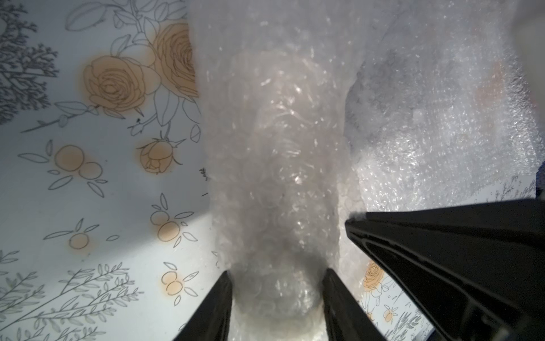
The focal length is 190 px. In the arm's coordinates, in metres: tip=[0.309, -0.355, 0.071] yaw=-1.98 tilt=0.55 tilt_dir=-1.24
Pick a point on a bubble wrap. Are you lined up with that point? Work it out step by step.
Bubble wrap: at (441, 131)
Spot straight below the gripper: (275, 277)
Offset right in the picture ~ 0.227 m
Offset up in the picture ~ 0.075 m
Picture right, in the arm's axes = (cos(yaw), sin(yaw)) = (cos(-1.98), sin(-1.98)) = (-0.398, -0.917)
Picture up, in the arm's axes = (-sin(yaw), cos(yaw)) = (0.917, -0.398)
Move = offset right * picture right + offset up * picture up = 0.227 * (-0.398, -0.917) + 0.075 * (0.917, -0.398) = (-0.022, -0.238) m
Target = tip + move = (0.309, -0.355) + (-0.022, -0.238) = (0.287, -0.593) m
Distance to move = sqrt((-0.022)**2 + (-0.238)**2) = 0.239 m
Lined up (within 0.02 m)? 0.239 >= 0.02, so no
